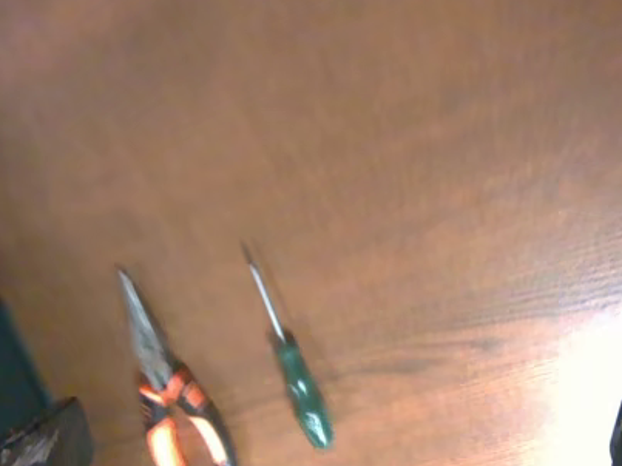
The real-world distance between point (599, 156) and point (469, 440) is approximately 19.5 centimeters.
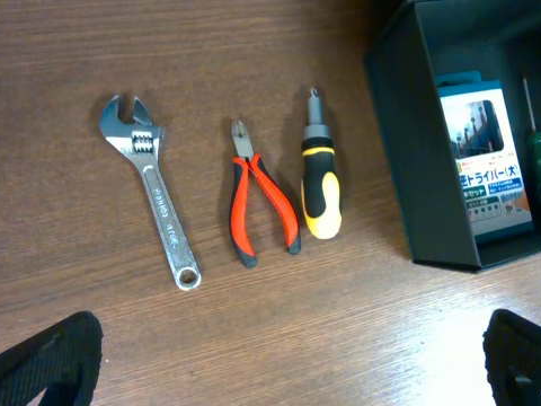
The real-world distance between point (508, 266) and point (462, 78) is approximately 17.6 centimeters.
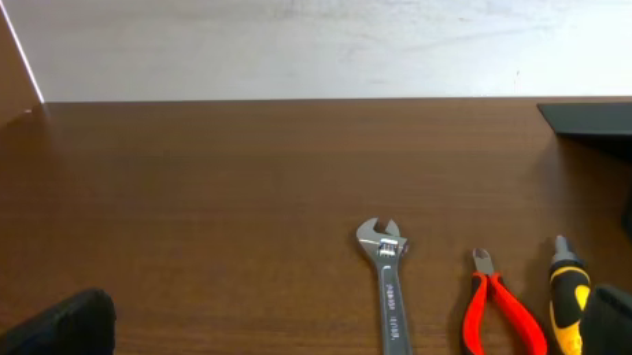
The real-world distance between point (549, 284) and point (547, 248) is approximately 4.0 centimeters.
